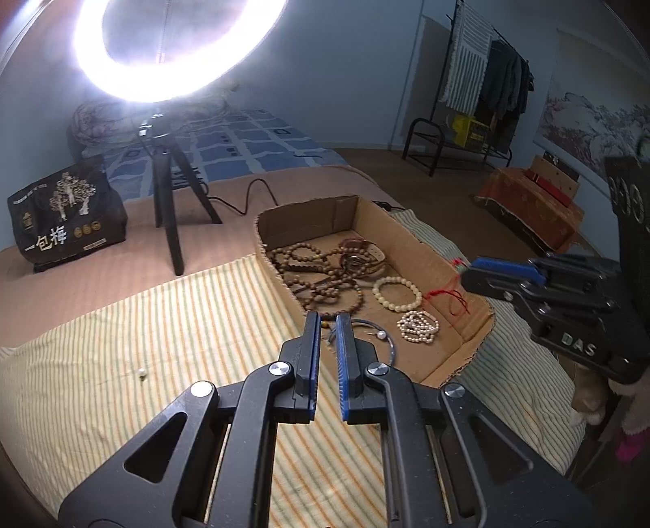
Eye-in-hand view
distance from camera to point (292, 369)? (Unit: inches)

about 3.2 inches

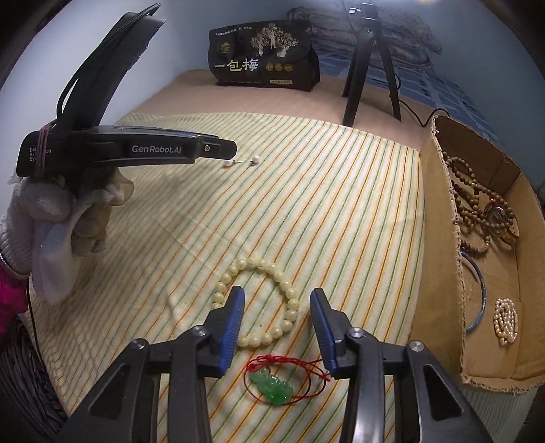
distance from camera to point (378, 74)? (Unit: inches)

about 18.6 inches

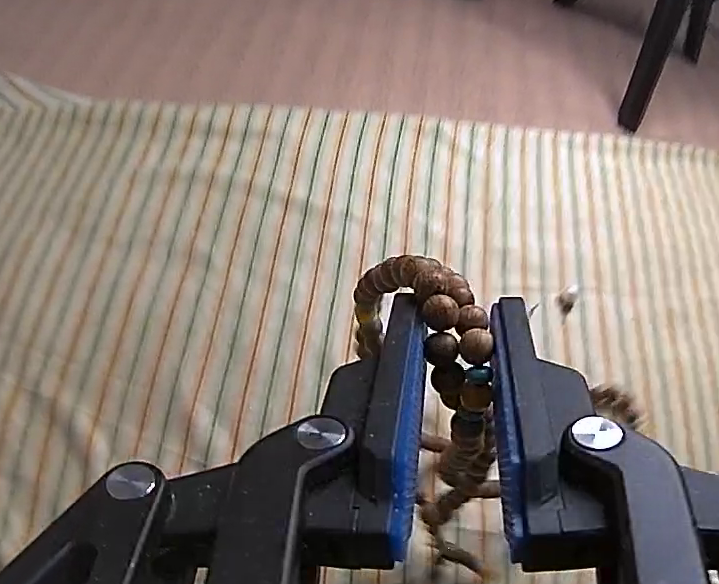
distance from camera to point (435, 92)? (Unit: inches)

about 13.3 inches

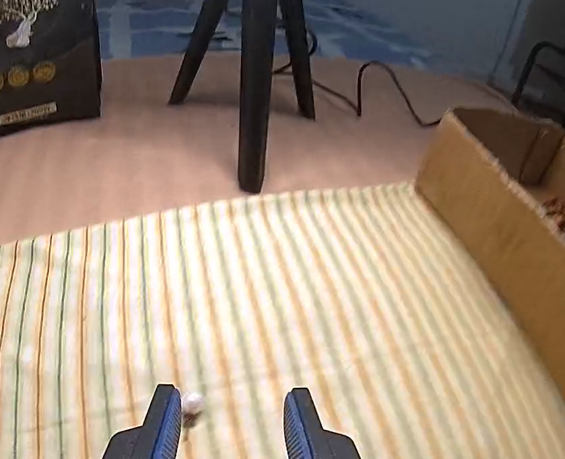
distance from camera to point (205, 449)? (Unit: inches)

about 5.1 inches

